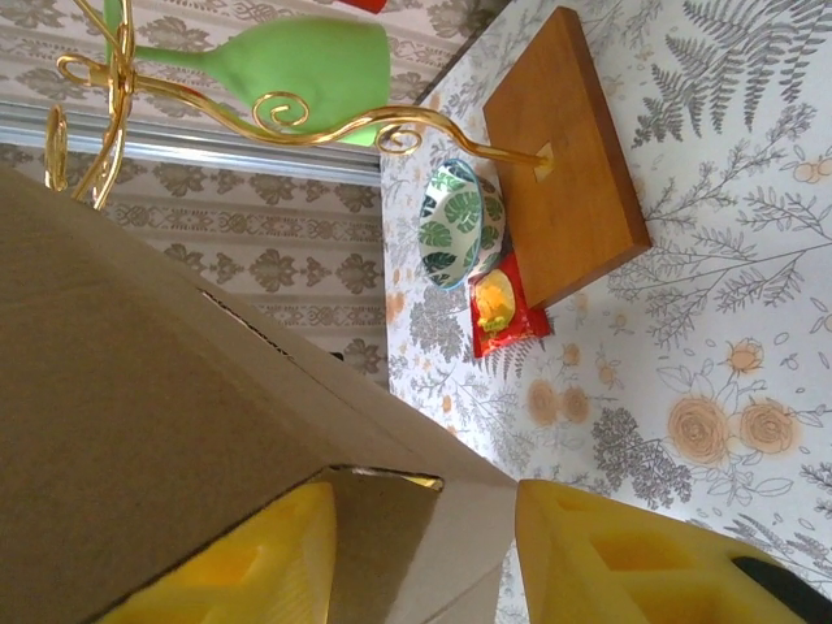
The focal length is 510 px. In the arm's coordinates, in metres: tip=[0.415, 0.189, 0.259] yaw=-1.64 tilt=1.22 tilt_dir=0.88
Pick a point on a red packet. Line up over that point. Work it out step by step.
Red packet: pixel (501, 306)
Going straight down, the gripper lands: right of the picture
Offset right in the picture ≈ -0.304 m
Offset up in the picture ≈ 0.092 m
Picture right, in the arm's axes = (cos(yaw), sin(yaw)) = (cos(-1.64), sin(-1.64)) = (-0.069, -0.998)
Picture up, in the arm's axes = (-sin(yaw), cos(yaw)) = (0.998, -0.069)
Move = offset right × picture right + offset up × picture up = -0.304 × (-0.069, -0.998) + 0.092 × (0.998, -0.069) = (0.113, 0.297) m
Target = tip + move = (0.415, 0.189) + (0.113, 0.297) = (0.528, 0.486) m
Distance to move = √(0.113² + 0.297²) = 0.318 m
Lined up already (within 0.02 m)? 0.318 ≥ 0.02, so no
